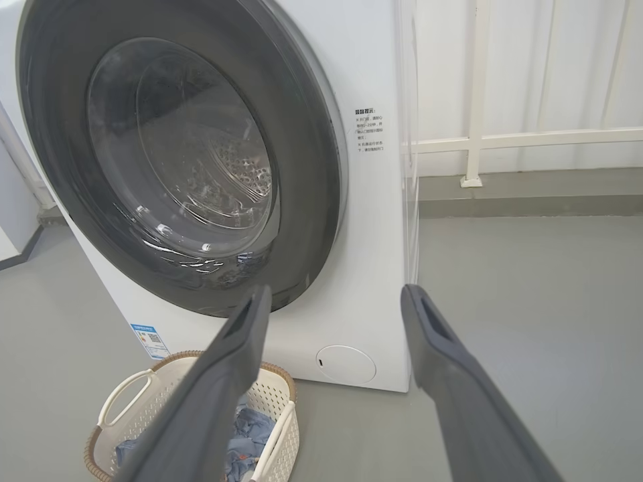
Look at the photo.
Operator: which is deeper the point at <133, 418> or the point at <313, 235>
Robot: the point at <133, 418>
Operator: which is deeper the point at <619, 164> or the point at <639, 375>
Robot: the point at <619, 164>
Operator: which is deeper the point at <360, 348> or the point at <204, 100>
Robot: the point at <360, 348>
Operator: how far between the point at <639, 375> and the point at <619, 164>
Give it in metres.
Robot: 0.834 m
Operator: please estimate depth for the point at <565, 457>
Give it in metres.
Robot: 0.421 m
